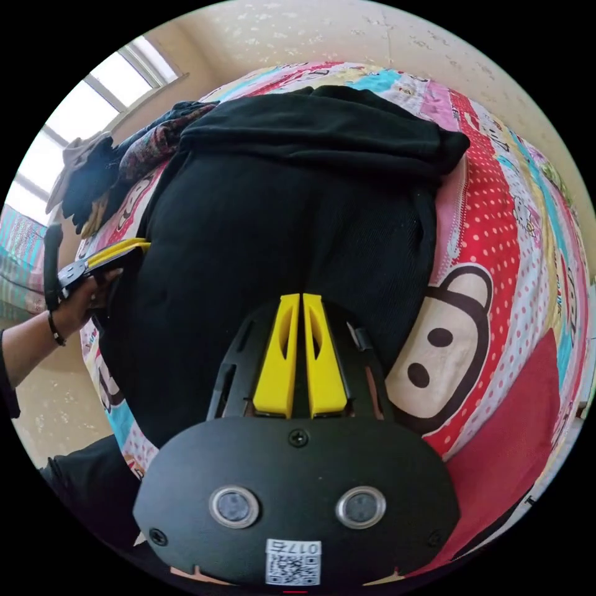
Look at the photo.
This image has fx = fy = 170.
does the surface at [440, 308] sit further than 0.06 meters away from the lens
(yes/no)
yes
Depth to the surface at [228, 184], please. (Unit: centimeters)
The estimated depth of the surface at [228, 184] from the camera is 19.1 centimeters.
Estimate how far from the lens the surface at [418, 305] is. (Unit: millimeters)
The camera is separated from the surface at [418, 305] by 119 millimeters.
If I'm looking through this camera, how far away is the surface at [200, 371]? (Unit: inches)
In camera coordinates, the surface at [200, 371] has a depth of 6.0 inches.
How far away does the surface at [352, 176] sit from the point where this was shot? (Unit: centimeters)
Relative to the camera, the surface at [352, 176] sits at a depth of 15.8 centimeters.
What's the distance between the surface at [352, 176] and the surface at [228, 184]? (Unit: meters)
The straight-line distance between the surface at [352, 176] and the surface at [228, 184] is 0.159 meters.
